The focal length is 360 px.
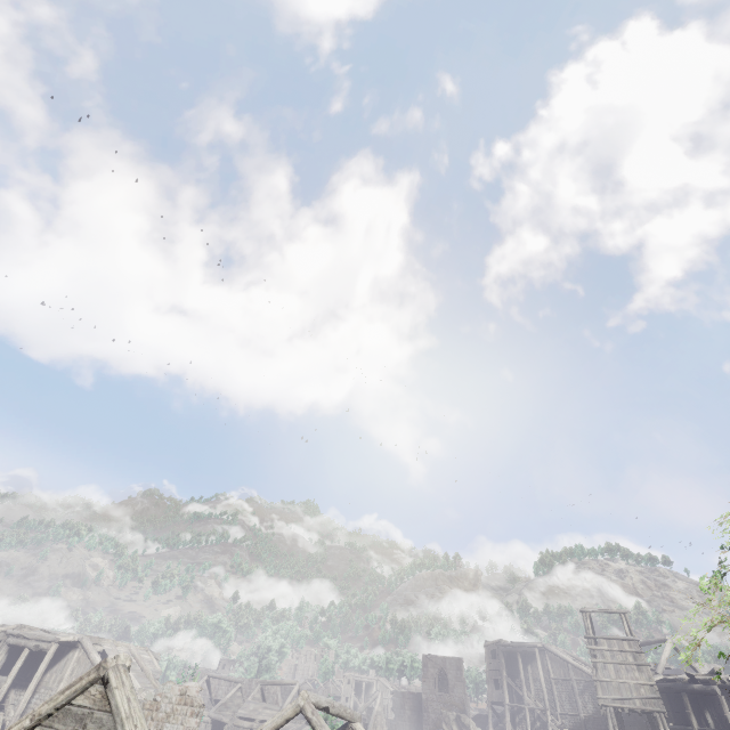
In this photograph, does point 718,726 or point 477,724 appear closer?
point 718,726

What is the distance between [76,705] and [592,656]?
32.9 m

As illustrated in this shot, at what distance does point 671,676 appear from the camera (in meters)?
28.6

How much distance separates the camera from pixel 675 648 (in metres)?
33.6

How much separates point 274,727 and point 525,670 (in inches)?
1760

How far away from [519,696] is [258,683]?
3046 cm

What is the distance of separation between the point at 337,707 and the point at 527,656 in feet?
137

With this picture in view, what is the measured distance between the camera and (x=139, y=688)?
2717cm

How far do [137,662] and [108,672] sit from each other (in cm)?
3248

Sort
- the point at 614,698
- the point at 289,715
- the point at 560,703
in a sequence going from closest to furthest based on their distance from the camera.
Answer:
the point at 289,715 → the point at 614,698 → the point at 560,703

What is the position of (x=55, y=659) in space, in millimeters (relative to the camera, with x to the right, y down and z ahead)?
(-23544, 22417, 27750)

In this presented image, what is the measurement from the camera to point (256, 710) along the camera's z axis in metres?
37.2

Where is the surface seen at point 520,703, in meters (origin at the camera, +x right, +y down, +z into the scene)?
(18.12, 39.35, 42.47)

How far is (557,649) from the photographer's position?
44.8 m

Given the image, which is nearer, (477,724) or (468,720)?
(468,720)

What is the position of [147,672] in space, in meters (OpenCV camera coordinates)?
(-17.71, 25.06, 29.75)

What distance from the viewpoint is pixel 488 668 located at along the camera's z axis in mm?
44875

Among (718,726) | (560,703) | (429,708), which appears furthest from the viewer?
(429,708)

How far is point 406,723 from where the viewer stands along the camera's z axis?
53000 mm

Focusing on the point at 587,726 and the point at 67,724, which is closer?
the point at 67,724

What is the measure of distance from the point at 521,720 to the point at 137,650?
137 ft

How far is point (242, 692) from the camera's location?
42094 mm

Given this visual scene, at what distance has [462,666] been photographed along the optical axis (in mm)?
54625
